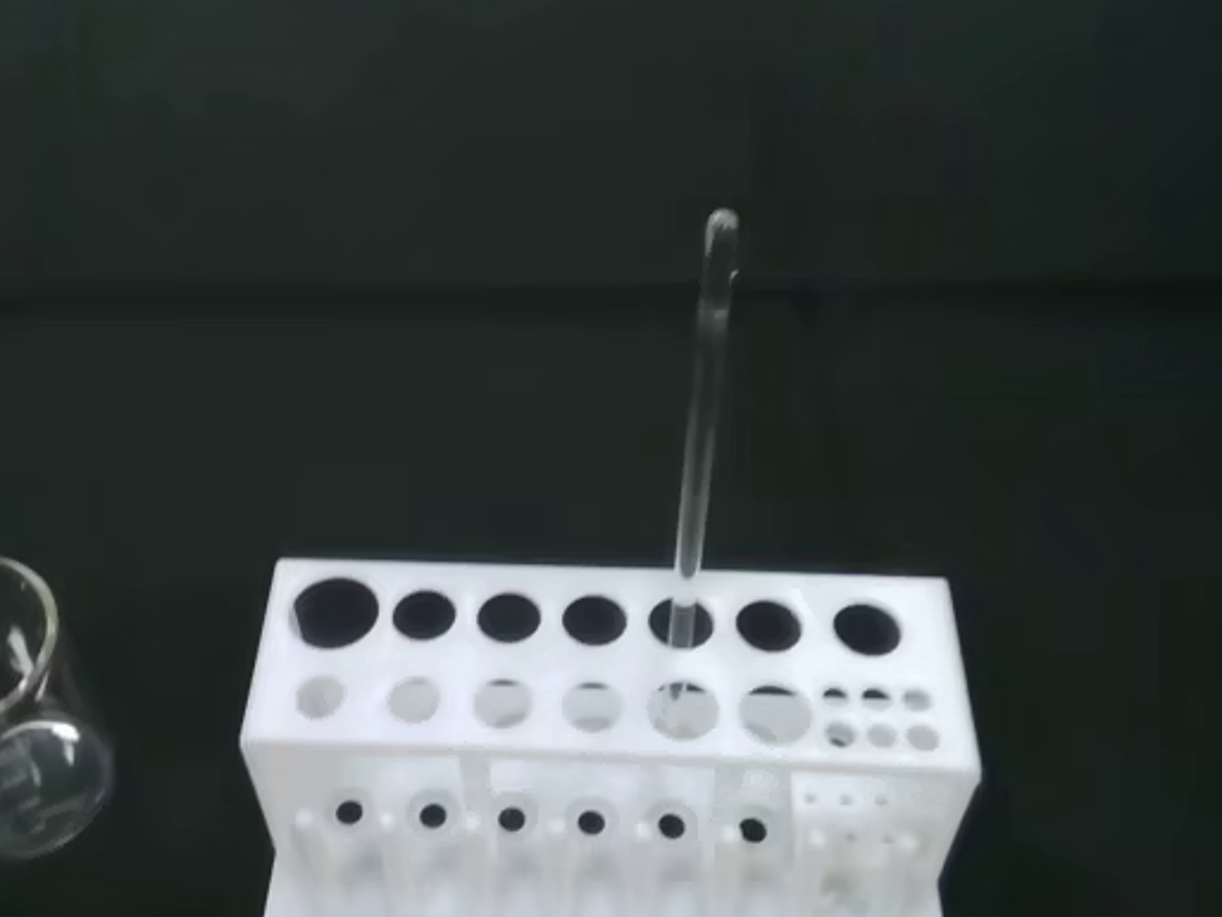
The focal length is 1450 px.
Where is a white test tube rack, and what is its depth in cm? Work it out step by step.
Position in the image: (606, 756)
Endpoints: (243, 753), (979, 772)
Size in pixels = √((979 - 243)² + (772 - 753)²) = 736 px
Real size ≈ 22.6 cm
Depth = focal length × real size / size in pixels = 1450 × 22.6 / 736 = 44.5 cm
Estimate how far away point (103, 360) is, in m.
0.70
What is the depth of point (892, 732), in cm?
45.0
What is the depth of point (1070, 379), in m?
0.67
